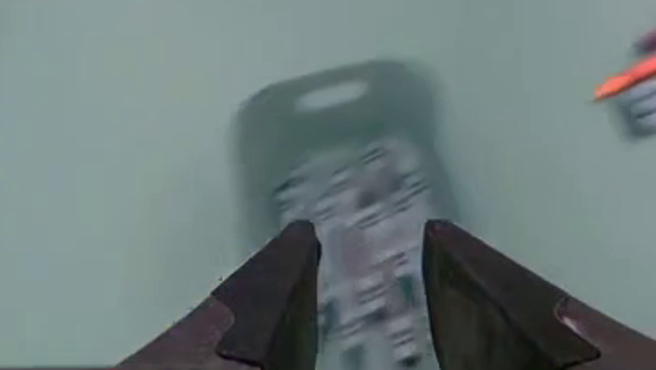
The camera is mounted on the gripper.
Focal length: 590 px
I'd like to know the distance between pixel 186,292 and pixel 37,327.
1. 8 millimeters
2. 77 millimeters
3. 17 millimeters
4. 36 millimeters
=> 2.
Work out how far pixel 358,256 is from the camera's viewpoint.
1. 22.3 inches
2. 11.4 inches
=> 2.
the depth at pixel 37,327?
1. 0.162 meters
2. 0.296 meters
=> 2.
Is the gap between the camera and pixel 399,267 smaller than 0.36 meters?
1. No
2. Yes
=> 2.
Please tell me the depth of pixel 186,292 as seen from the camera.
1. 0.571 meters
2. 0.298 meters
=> 2.
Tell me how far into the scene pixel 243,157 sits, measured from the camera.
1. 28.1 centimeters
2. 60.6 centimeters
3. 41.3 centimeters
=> 1.
